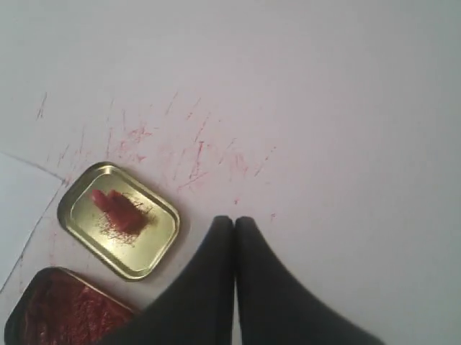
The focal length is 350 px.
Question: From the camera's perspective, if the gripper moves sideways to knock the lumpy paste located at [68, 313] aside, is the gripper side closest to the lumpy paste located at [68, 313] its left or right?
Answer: left

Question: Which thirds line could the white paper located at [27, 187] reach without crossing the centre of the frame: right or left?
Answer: left

